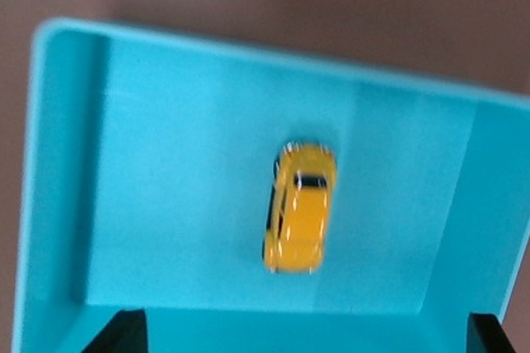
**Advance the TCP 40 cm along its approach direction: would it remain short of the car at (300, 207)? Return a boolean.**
False

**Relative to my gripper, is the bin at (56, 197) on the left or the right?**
To reach the bin at (56, 197), the hand has to go left.

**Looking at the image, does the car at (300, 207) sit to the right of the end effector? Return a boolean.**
False

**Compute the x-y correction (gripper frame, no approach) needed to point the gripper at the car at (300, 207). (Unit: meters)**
To center the car at (300, 207) on the tool axis, the gripper moves 0.021 m left and 0.021 m down.

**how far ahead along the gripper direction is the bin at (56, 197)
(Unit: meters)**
Projected onto the approach axis, the distance from the fingertips to the bin at (56, 197) comes to 0.156 m.

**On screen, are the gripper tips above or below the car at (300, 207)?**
The gripper tips appear below the car at (300, 207) in the shot.

